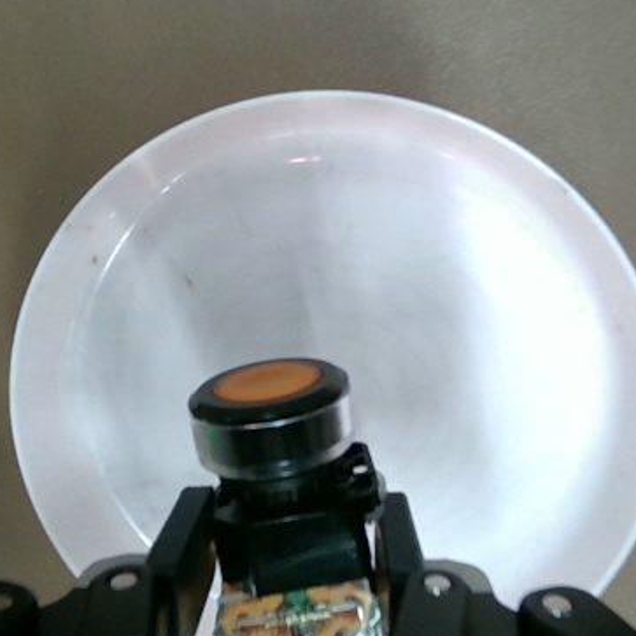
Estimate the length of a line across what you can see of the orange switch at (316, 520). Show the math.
Actual size ~ 3.5 cm
Edges: (212, 532), (379, 513)
Apparent size = sqrt((379 - 212)**2 + (532 - 513)**2) = 168 px
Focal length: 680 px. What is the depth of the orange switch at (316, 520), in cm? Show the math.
Distance = focal length * actual size / apparent size = 680 * 3.5 / 168 = 14.2 cm
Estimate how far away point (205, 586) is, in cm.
14.9
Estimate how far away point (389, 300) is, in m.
0.195
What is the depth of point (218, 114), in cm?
17.3
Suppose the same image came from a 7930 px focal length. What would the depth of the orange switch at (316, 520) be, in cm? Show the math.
Distance = focal length * actual size / apparent size = 7930 * 3.5 / 168 = 165.2 cm
